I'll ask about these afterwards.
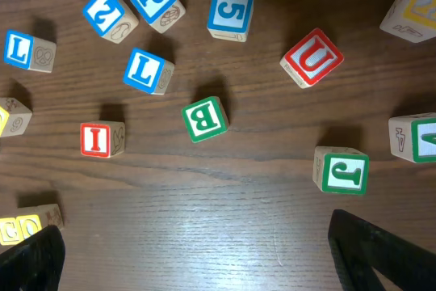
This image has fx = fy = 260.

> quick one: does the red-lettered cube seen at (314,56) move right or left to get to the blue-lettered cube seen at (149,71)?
left
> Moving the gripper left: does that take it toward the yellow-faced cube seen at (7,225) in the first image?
Yes
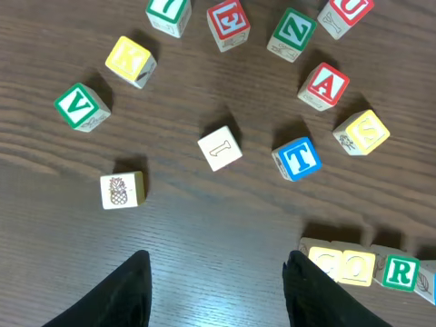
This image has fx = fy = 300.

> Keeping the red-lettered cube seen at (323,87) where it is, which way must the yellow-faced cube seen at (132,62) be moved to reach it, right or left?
right
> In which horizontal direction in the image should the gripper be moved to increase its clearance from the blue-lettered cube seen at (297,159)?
left
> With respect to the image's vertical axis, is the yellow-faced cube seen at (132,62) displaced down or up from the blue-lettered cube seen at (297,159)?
up
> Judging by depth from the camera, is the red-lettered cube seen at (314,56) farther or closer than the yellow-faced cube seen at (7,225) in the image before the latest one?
closer
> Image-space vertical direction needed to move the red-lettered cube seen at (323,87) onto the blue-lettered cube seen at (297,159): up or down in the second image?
down
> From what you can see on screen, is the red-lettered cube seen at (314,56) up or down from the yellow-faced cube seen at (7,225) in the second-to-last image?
up
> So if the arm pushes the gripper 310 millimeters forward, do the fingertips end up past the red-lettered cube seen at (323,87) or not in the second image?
Yes
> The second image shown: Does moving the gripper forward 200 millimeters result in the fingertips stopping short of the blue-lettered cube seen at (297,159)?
No
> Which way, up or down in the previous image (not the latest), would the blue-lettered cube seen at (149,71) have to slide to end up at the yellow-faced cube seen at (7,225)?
down
